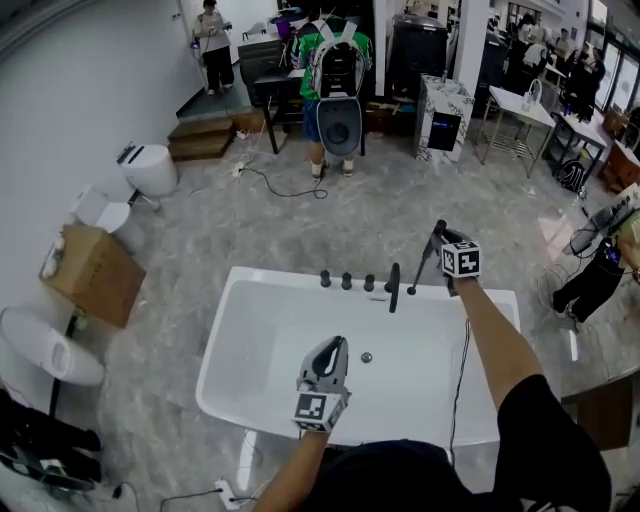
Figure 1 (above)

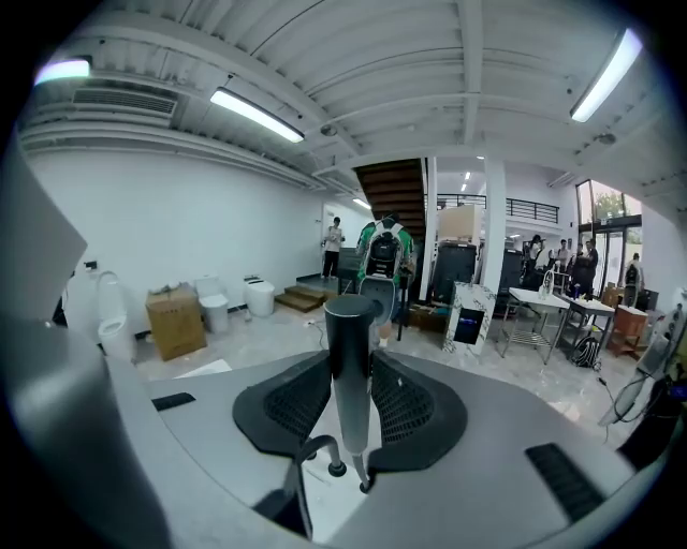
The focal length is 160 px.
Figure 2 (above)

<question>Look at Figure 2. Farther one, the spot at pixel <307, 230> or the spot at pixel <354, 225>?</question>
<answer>The spot at pixel <354, 225></answer>
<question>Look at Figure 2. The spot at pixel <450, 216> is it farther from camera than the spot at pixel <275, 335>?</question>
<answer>Yep</answer>
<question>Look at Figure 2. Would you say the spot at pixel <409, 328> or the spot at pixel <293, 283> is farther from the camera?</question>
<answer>The spot at pixel <293, 283></answer>
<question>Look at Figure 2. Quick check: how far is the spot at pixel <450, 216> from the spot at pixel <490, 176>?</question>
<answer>Approx. 184 cm</answer>
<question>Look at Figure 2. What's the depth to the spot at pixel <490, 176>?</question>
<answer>Approx. 160 cm</answer>
